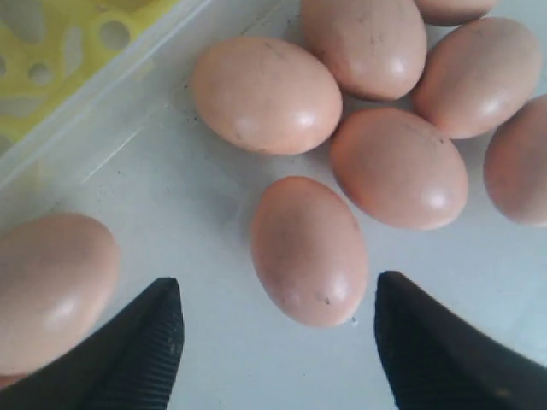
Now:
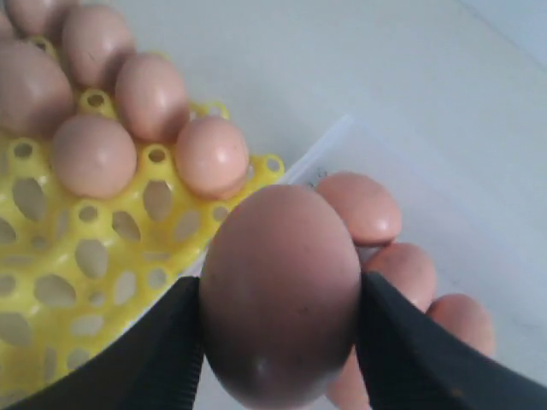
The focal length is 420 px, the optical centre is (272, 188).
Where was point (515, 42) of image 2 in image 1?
out of view
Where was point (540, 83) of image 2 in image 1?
out of view
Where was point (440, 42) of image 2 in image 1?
out of view
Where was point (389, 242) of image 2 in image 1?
[476, 17]
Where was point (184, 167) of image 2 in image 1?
out of view
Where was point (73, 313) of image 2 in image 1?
[4, 89]
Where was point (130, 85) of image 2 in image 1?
out of view
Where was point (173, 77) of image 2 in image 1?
out of view
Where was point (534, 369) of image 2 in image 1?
out of view
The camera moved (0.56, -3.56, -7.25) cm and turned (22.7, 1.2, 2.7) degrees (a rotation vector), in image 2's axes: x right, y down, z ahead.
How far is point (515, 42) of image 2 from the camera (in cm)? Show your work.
In image 1: out of view, so can't triangulate
Depth by eye ≈ 40.6 cm
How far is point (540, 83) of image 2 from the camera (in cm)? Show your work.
In image 1: out of view, so can't triangulate
Depth by eye ≈ 40.1 cm
